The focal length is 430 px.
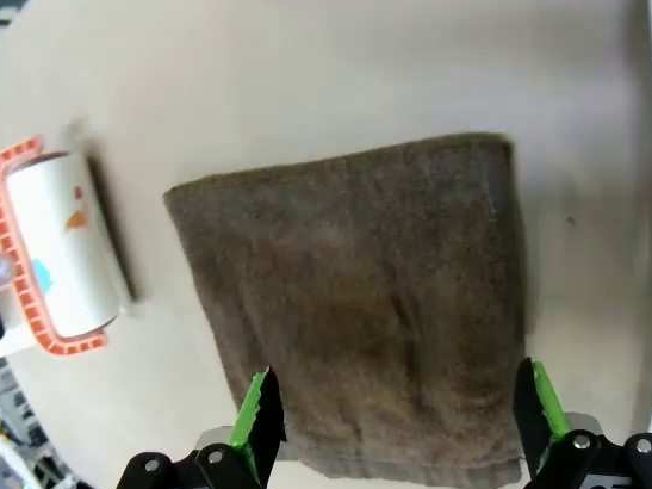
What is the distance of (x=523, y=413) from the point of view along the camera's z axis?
111mm

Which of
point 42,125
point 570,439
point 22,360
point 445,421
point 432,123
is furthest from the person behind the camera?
point 22,360

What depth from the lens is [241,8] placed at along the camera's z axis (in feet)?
0.54

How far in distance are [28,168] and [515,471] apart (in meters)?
0.29

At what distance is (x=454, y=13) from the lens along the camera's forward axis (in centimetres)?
12.7

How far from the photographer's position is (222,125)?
0.617 feet

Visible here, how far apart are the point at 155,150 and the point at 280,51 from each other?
0.09 meters

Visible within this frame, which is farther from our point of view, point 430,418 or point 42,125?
point 42,125

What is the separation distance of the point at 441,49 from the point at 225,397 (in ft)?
0.74

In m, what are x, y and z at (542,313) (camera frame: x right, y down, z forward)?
(0.080, 0.025, 0.146)

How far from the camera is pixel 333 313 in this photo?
0.18m

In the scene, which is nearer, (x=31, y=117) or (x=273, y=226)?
(x=273, y=226)

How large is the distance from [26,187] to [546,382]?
250 millimetres

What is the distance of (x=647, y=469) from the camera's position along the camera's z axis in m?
0.07

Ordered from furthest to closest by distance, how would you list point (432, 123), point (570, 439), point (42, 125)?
point (42, 125), point (432, 123), point (570, 439)

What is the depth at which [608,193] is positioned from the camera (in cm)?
12.2

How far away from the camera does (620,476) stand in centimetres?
7.0

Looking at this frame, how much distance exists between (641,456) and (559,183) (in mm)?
90

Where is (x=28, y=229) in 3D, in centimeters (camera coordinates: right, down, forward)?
(-16.5, -0.9, 20.2)

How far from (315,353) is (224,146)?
4.04 inches

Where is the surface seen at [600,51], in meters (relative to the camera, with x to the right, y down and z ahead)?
(0.087, -0.061, 0.109)

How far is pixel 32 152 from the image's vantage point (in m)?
0.21

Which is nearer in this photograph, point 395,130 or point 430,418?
point 395,130
